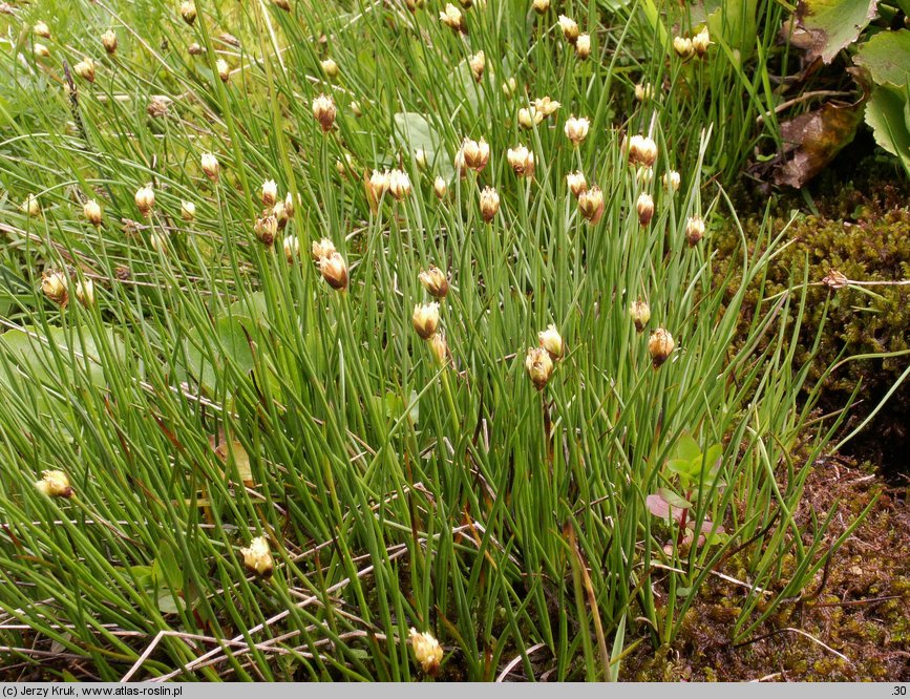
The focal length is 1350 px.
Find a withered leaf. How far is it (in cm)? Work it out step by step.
Position in the image: (816, 141)
Opposite edges: (775, 182), (864, 97)
Size in the image = sqrt((864 - 775)^2 + (182 - 97)^2) = 123 px
Physical size: about 4.0 cm
Depth = focal length * physical size / size in the image = 1350 * 4.0 / 123 = 43.9 cm
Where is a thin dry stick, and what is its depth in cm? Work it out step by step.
Position in the image: (272, 621)
Opposite edges: (156, 682), (406, 550)
Size in the image = sqrt((406 - 156)^2 + (682 - 550)^2) = 283 px
Physical size: about 6.2 cm
Depth = focal length * physical size / size in the image = 1350 * 6.2 / 283 = 29.6 cm
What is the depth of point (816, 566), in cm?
31.8
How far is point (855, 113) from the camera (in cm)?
43.3
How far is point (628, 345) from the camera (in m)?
0.34
